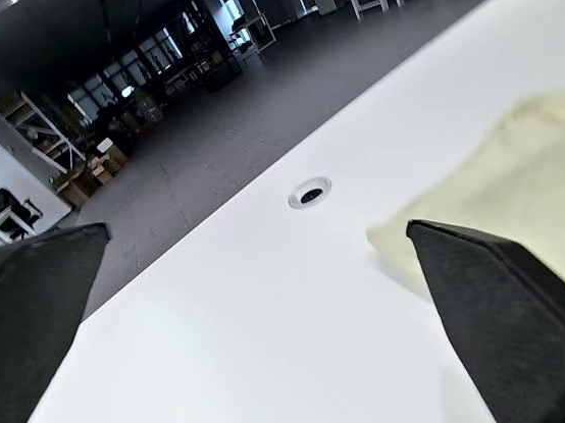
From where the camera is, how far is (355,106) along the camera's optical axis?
571 millimetres

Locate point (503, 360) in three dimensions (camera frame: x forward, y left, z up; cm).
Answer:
(5.9, -4.3, -2.9)

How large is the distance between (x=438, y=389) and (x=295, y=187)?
0.336 metres

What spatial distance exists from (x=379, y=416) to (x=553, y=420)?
0.170m

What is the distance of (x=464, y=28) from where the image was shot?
0.583m

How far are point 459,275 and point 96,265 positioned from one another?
0.099 meters

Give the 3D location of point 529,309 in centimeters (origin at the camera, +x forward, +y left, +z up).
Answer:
(5.3, -4.3, -1.7)

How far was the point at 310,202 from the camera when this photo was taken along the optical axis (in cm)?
42.5

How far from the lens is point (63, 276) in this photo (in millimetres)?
76

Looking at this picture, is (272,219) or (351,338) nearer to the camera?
(351,338)

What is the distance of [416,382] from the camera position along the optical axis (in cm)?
19.1

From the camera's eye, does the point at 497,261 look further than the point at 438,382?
No

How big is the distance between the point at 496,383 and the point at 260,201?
1.458ft

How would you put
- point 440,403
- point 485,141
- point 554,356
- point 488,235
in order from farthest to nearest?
point 485,141
point 440,403
point 488,235
point 554,356

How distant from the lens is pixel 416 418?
0.177m

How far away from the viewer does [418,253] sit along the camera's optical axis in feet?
0.309

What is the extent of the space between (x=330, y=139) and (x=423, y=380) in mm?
411

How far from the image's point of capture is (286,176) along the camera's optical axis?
0.511 m

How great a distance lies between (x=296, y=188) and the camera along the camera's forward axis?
472mm

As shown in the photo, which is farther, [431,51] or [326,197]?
[431,51]

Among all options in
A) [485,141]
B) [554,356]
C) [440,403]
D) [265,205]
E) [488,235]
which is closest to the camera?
[554,356]

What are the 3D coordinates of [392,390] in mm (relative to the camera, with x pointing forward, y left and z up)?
(195, -71, -116)
